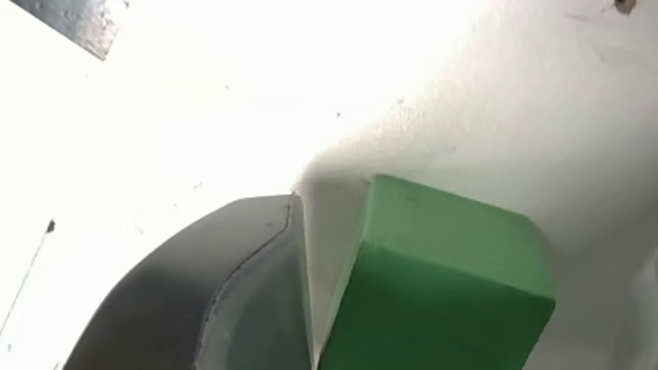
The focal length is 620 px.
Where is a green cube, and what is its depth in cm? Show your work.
Pixel: (437, 305)
Endpoints: (346, 283), (537, 339)
Size in the image = √((537 - 346)² + (339 - 283)²) = 199 px
Real size ≈ 3.9 cm
Depth = focal length · real size / size in the image = 620 · 3.9 / 199 = 12.2 cm
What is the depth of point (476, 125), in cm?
14.4
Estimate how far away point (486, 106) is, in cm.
14.2
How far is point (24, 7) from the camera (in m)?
0.150
